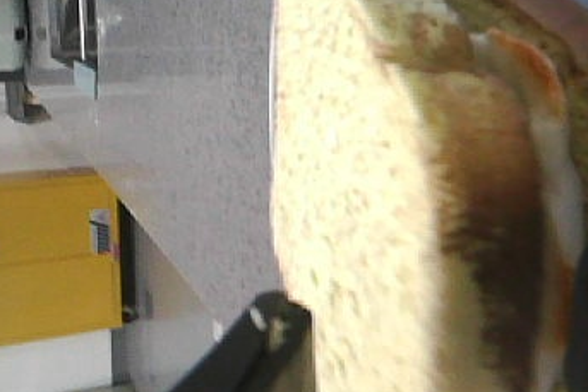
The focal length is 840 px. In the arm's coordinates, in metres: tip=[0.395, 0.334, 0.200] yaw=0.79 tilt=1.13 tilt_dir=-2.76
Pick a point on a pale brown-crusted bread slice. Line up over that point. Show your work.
Pale brown-crusted bread slice: pixel (407, 190)
Where the gripper would land: (508, 341)
Gap right in the picture ≈ -0.014 m
Gap up in the picture ≈ 0.021 m
Picture right, in the arm's axes = (cos(yaw), sin(yaw)) = (cos(0.79), sin(0.79)) = (0.704, 0.710)
Picture up, in the arm's axes = (-sin(yaw), cos(yaw)) = (-0.710, 0.704)
Move = gap right * picture right + gap up * picture up = -0.014 * (0.704, 0.710) + 0.021 * (-0.710, 0.704) = (-0.025, 0.005) m
Goal = tip + move = (0.395, 0.334) + (-0.025, 0.005) = (0.370, 0.339) m
Length of the move = sqrt((-0.025)^2 + 0.005^2) = 0.025 m
Lined up before the move (within 0.02 m)? 0.025 >= 0.02, so no
